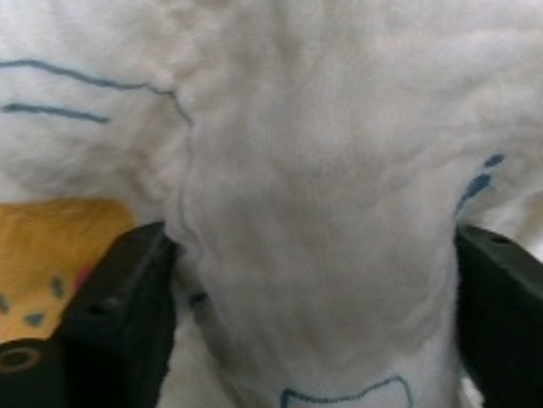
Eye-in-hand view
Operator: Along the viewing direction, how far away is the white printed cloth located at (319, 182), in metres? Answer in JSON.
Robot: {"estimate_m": 0.082}
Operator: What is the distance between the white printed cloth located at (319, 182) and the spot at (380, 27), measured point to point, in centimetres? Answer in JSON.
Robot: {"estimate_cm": 2.4}
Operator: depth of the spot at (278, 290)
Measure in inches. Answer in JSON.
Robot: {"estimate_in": 3.1}
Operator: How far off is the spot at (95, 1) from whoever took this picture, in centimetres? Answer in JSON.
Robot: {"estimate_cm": 7.5}
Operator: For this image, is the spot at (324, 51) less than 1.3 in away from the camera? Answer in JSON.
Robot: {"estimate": false}
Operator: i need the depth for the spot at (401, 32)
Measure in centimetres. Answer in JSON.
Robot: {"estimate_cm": 7.3}
